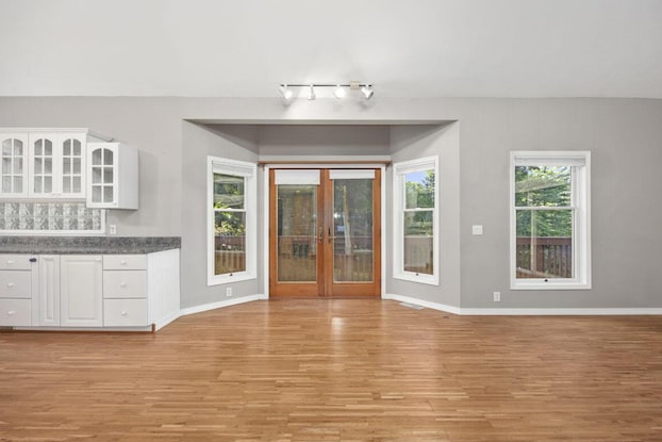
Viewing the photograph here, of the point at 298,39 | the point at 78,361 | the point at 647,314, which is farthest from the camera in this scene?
the point at 647,314

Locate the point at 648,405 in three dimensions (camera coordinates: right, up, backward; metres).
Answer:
(2.05, -1.19, -2.35)

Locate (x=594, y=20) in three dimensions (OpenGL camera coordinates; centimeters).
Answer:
(258, 196, -358)

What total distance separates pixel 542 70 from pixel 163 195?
15.4 feet

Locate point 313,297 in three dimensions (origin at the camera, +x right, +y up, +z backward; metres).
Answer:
(-0.27, -1.20, -5.72)

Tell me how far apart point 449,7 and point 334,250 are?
140 inches

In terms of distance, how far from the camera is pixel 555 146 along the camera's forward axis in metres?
4.62

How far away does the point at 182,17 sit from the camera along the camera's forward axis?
362 centimetres

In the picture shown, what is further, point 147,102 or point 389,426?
point 147,102

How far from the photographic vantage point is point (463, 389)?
101 inches

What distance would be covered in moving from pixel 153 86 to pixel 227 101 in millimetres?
857

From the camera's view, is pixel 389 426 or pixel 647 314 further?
pixel 647 314

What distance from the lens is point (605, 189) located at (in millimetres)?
4589

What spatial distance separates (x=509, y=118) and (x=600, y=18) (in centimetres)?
132

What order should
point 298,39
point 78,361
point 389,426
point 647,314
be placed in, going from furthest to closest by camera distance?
point 647,314 > point 298,39 > point 78,361 > point 389,426

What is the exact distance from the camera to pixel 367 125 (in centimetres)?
536

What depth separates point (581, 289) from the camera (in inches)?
181

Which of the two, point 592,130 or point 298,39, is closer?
point 298,39

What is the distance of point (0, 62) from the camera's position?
408 cm

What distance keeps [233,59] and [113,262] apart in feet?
8.28

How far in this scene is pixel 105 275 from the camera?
3823 mm

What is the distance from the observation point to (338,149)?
18.5ft

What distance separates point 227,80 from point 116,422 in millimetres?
3571
